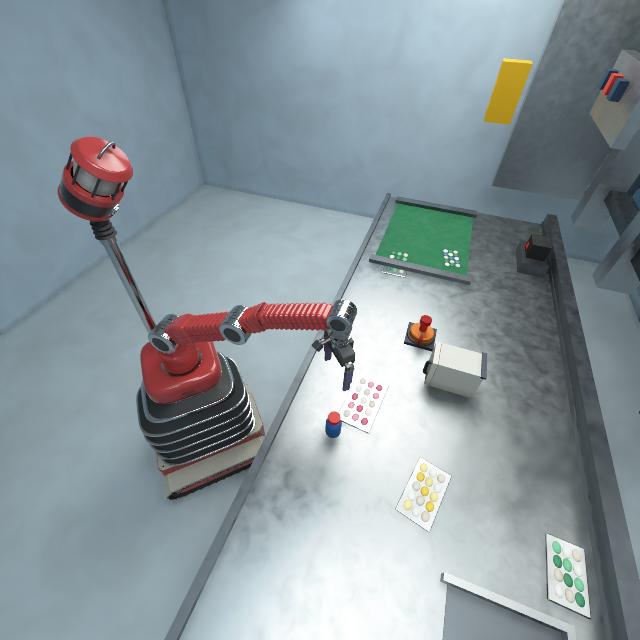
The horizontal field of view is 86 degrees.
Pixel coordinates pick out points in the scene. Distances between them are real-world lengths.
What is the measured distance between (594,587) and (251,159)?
14.474 feet

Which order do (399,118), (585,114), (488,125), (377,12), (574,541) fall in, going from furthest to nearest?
1. (399,118)
2. (488,125)
3. (377,12)
4. (585,114)
5. (574,541)

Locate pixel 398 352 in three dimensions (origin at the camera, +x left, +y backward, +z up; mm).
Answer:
(-363, -1590, -150)

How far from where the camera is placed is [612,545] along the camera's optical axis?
1.00 meters

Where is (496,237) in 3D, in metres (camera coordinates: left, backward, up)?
(-1.170, -2.280, 0.547)

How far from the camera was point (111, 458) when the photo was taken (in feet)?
6.79

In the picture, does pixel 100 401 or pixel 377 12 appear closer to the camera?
pixel 100 401

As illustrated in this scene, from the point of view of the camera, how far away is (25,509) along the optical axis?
1.87 meters

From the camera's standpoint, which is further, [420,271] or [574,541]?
[420,271]

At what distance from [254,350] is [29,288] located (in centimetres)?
195.6

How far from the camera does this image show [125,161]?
1.03 m

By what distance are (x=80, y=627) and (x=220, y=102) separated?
4.37 meters

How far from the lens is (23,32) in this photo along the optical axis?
235.4 cm

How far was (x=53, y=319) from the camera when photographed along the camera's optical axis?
2.84 metres

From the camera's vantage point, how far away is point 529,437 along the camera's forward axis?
1.31 metres

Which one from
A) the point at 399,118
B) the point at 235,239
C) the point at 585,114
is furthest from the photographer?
the point at 235,239

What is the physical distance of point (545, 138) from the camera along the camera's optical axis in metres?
2.48

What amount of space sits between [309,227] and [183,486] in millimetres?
2903

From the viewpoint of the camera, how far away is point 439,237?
2248 mm

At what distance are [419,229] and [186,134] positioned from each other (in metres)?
3.23

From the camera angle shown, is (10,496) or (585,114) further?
(585,114)

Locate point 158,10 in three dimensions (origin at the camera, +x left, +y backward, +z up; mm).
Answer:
(1538, -3275, 2947)

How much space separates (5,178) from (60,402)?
1.66m
